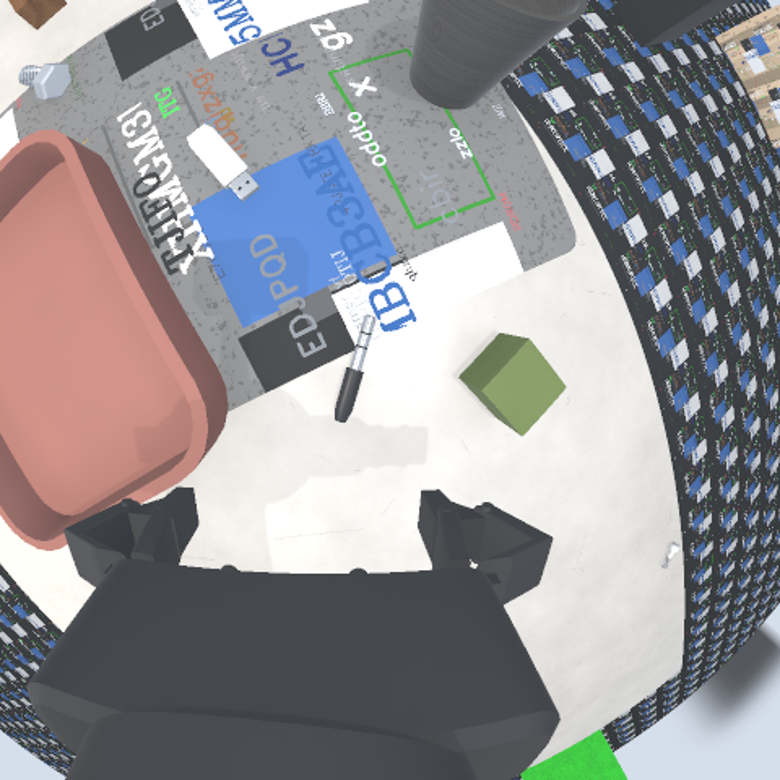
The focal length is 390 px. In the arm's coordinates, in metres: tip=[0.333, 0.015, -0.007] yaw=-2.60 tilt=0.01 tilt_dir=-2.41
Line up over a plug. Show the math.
Plug: at (355, 372)
Going straight down, the gripper lands at: (312, 448)
Offset right in the image ≈ 0.023 m
Offset up in the image ≈ 0.046 m
Image right, in the arm's axes = (cos(yaw), sin(yaw)) = (cos(-2.60), sin(-2.60)) = (-0.857, -0.516)
Image up, in the arm's axes = (-sin(yaw), cos(yaw)) = (0.516, -0.857)
Move = offset right × image right + offset up × image up = 0.023 × (-0.857, -0.516) + 0.046 × (0.516, -0.857) = (0.004, -0.051) m
New position = tip + move = (0.333, 0.015) + (0.004, -0.051) = (0.337, -0.036) m
Length of the move = √(0.004² + (-0.051)²) = 0.051 m
Lined up to begin with (within 0.02 m)? 0.051 ≥ 0.02, so no
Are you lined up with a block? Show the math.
Block: at (514, 381)
Going straight down, the gripper lands at: (312, 448)
Offset right in the image ≈ 0.100 m
Offset up in the image ≈ 0.046 m
Image right, in the arm's axes = (cos(yaw), sin(yaw)) = (cos(-2.60), sin(-2.60)) = (-0.857, -0.516)
Image up, in the arm's axes = (-sin(yaw), cos(yaw)) = (0.516, -0.857)
Move = offset right × image right + offset up × image up = 0.100 × (-0.857, -0.516) + 0.046 × (0.516, -0.857) = (-0.062, -0.091) m
New position = tip + move = (0.333, 0.015) + (-0.062, -0.091) = (0.271, -0.076) m
Length of the move = √((-0.062)² + (-0.091)²) = 0.110 m
Lined up (within 0.02 m)? 0.110 ≥ 0.02, so no
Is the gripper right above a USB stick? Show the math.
USB stick: at (223, 161)
Going straight down, the gripper lands at: (312, 448)
Offset right in the image ≈ -0.047 m
Offset up in the image ≈ 0.161 m
Image right, in the arm's axes = (cos(yaw), sin(yaw)) = (cos(-2.60), sin(-2.60)) = (-0.857, -0.516)
Image up, in the arm's axes = (-sin(yaw), cos(yaw)) = (0.516, -0.857)
Move = offset right × image right + offset up × image up = -0.047 × (-0.857, -0.516) + 0.161 × (0.516, -0.857) = (0.123, -0.114) m
New position = tip + move = (0.333, 0.015) + (0.123, -0.114) = (0.456, -0.099) m
Length of the move = √(0.123² + (-0.114)²) = 0.168 m
Lined up (within 0.02 m)? 0.168 ≥ 0.02, so no
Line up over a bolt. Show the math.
Bolt: at (46, 78)
Going straight down, the gripper lands at: (312, 448)
Offset right in the image ≈ -0.173 m
Offset up in the image ≈ 0.243 m
Image right, in the arm's axes = (cos(yaw), sin(yaw)) = (cos(-2.60), sin(-2.60)) = (-0.857, -0.516)
Image up, in the arm's axes = (-sin(yaw), cos(yaw)) = (0.516, -0.857)
Move = offset right × image right + offset up × image up = -0.173 × (-0.857, -0.516) + 0.243 × (0.516, -0.857) = (0.274, -0.119) m
New position = tip + move = (0.333, 0.015) + (0.274, -0.119) = (0.607, -0.104) m
Length of the move = √(0.274² + (-0.119)²) = 0.299 m
Lined up to begin with (within 0.02 m)? 0.299 ≥ 0.02, so no
